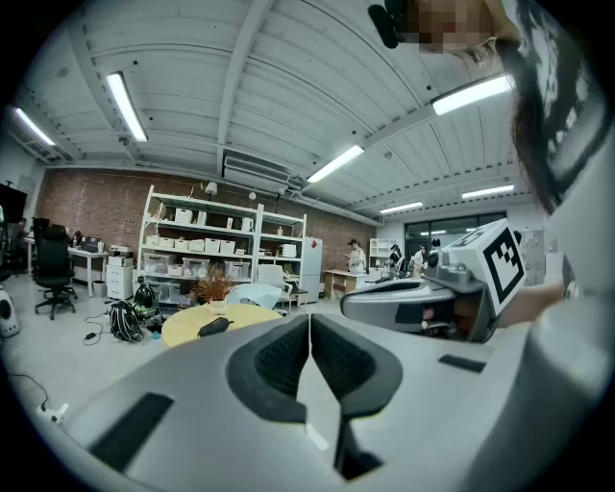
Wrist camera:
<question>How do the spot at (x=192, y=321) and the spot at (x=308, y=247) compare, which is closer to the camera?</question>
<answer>Pretty sure it's the spot at (x=192, y=321).</answer>
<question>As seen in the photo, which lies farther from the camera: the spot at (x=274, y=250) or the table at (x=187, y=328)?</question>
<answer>The spot at (x=274, y=250) lies farther out.</answer>
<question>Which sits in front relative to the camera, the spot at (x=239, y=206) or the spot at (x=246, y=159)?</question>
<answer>The spot at (x=246, y=159) is closer.</answer>
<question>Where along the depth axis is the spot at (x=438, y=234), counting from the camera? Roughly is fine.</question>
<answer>Estimated at 13 feet.</answer>
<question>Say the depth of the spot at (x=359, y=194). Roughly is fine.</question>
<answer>Roughly 12 feet from the viewpoint.</answer>
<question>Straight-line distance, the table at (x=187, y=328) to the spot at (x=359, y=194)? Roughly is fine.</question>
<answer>I'd say 14 feet.</answer>
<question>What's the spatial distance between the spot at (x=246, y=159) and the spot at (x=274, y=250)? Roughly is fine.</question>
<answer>About 6 feet apart.</answer>
